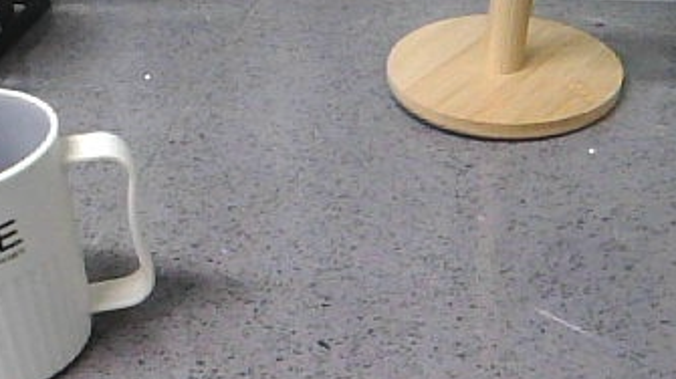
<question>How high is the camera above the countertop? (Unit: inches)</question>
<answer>10.3 inches</answer>
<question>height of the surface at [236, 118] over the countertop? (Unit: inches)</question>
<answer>0.0 inches</answer>
